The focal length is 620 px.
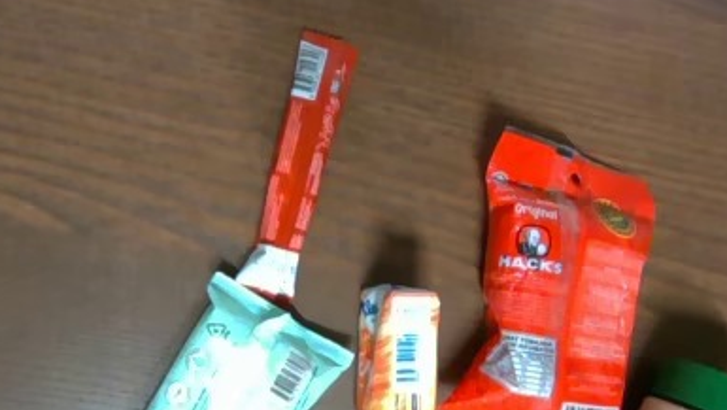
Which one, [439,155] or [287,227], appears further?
[439,155]

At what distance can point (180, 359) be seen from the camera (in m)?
0.302

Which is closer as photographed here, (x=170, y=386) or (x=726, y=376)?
(x=170, y=386)

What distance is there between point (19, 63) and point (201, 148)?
0.349 ft

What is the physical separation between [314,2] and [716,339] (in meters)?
0.315

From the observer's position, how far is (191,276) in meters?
0.328

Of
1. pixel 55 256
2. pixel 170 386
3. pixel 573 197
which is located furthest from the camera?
pixel 573 197

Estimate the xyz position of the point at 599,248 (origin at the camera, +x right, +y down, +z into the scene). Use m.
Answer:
(0.125, 0.024, 0.333)

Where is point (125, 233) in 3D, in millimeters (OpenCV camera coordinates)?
(-129, 15, 324)

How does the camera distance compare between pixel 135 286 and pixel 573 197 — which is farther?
pixel 573 197

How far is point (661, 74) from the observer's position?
1.286 ft

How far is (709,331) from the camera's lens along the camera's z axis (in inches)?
15.02

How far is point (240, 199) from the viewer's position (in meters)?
0.337

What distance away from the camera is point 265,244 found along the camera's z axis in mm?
324

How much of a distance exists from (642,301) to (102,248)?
0.315 metres

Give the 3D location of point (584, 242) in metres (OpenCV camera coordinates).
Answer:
(0.116, 0.020, 0.329)

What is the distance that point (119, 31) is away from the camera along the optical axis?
33.4 cm

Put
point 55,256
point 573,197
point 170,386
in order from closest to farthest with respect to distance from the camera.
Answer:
point 170,386 → point 55,256 → point 573,197

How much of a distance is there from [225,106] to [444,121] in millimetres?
125

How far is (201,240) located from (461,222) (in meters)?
0.148

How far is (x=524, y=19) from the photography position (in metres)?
0.379

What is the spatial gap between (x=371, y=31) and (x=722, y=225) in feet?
0.807

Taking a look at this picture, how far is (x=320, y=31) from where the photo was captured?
0.355m
